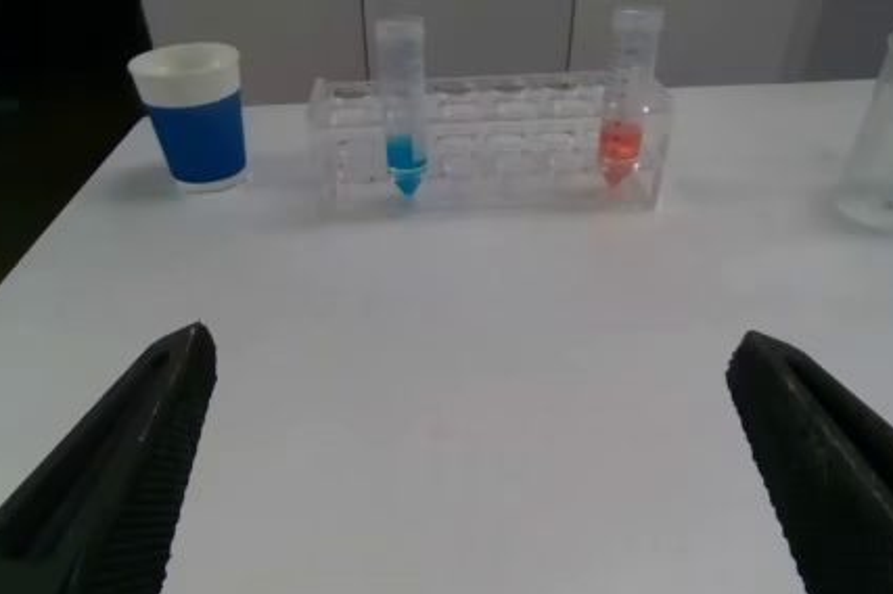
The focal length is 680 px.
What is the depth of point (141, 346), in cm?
37.4
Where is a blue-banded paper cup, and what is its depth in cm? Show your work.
Position in the image: (185, 74)
Edges: (181, 44), (193, 189)
Size in the image = sqrt((193 - 181)^2 + (189 - 44)^2) = 145 px
Actual size ≈ 10.7 cm
Depth = focal length * actual size / size in the image = 680 * 10.7 / 145 = 50.2 cm
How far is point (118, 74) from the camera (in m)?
3.243
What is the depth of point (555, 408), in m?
0.321
